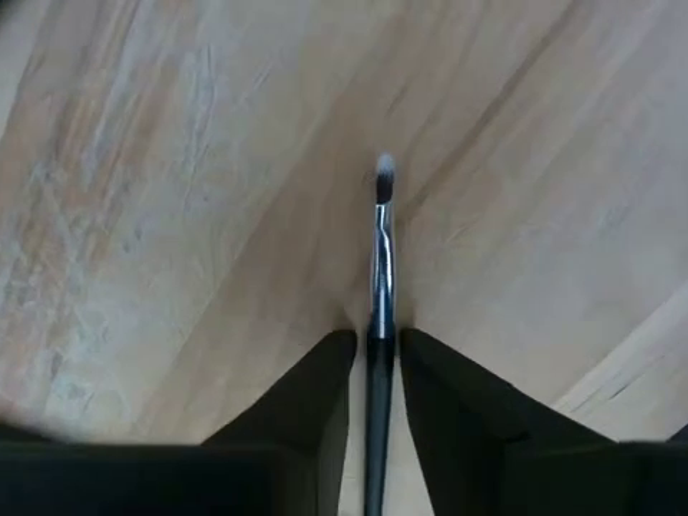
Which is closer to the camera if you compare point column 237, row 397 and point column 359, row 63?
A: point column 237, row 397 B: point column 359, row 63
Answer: B
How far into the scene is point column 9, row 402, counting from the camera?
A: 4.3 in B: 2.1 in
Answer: A
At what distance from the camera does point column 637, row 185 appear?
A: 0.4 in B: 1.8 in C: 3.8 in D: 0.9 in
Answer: C
